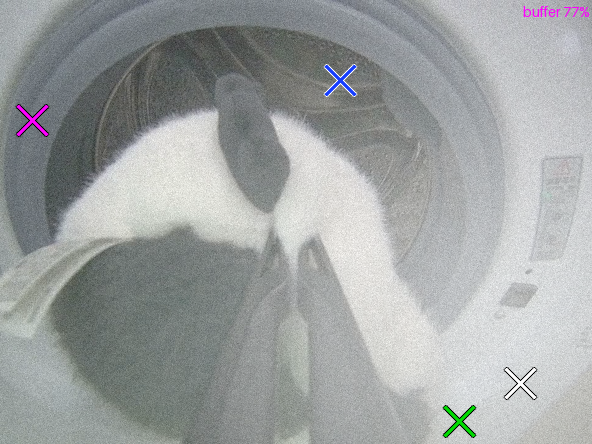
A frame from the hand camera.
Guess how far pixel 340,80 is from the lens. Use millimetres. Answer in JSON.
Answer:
{"estimate_mm": 507}
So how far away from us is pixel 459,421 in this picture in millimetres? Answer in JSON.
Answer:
{"estimate_mm": 287}
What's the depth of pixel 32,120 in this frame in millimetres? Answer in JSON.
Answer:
{"estimate_mm": 164}
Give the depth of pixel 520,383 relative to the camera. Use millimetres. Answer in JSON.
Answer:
{"estimate_mm": 259}
